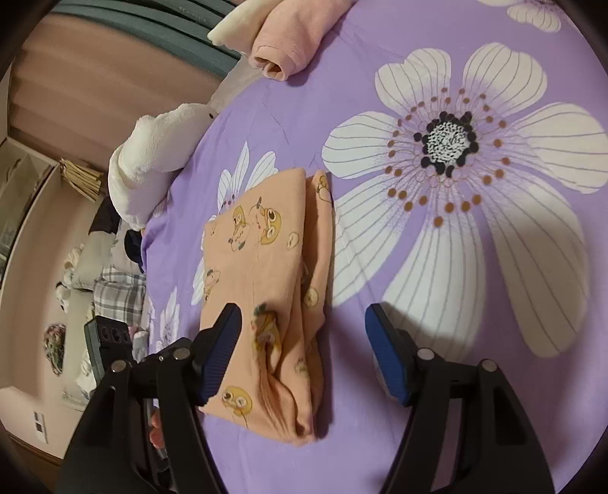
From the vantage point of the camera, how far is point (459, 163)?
0.350 feet

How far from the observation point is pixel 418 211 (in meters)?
0.121

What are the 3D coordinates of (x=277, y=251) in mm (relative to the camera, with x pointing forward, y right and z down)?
(170, -20, 2)

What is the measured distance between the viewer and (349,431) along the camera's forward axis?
4.01 inches

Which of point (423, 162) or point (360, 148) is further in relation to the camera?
point (360, 148)

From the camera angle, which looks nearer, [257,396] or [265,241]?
[257,396]

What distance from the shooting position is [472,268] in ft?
0.294

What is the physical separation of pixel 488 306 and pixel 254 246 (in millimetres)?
183

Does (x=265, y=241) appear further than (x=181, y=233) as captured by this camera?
No

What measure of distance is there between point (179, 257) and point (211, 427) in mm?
406

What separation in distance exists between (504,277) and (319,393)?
120 millimetres

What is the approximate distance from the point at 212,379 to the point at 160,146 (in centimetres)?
44.5

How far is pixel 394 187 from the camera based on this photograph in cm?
13.8

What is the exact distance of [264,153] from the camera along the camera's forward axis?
0.288 m

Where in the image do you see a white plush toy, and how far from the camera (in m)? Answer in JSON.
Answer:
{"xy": [151, 160], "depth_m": 0.360}

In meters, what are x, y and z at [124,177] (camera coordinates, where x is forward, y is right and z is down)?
(0.400, -0.418, -0.166)

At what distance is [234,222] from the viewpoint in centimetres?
24.8

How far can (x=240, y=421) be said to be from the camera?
129 mm
